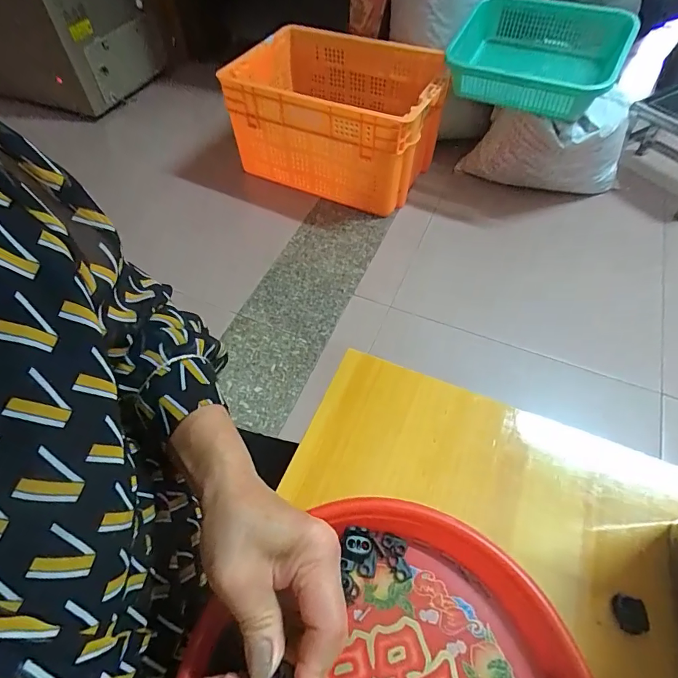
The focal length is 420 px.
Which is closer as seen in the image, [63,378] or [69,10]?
[63,378]

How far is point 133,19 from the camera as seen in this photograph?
152.7 cm

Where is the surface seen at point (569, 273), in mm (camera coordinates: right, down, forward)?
(693, -202, 1315)

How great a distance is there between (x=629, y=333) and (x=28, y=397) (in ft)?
4.931

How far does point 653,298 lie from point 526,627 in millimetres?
1299

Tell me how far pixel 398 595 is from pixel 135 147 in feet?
5.787

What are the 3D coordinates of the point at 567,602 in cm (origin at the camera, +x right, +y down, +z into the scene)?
(15.5, 17.8, 30.4)

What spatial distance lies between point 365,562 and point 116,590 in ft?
0.535

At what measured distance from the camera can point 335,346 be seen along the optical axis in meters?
1.203

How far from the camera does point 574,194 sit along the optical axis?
4.526 ft

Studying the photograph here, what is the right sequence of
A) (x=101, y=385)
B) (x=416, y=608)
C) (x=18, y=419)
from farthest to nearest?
(x=416, y=608), (x=101, y=385), (x=18, y=419)

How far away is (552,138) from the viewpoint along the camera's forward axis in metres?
1.162

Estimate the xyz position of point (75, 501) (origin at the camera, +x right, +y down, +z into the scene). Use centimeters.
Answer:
(-12.0, 7.4, 18.9)

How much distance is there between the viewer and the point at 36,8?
1.317 meters

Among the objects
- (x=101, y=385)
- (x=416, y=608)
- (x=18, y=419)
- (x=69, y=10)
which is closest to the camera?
(x=18, y=419)

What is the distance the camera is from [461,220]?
1336 millimetres

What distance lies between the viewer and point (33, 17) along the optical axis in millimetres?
1329

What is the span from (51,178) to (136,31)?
1804 millimetres

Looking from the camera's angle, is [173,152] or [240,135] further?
[173,152]

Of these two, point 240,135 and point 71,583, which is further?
point 240,135

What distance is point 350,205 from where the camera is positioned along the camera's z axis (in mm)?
1299

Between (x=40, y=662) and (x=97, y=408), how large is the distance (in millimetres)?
104

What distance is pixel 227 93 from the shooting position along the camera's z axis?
3.860 ft
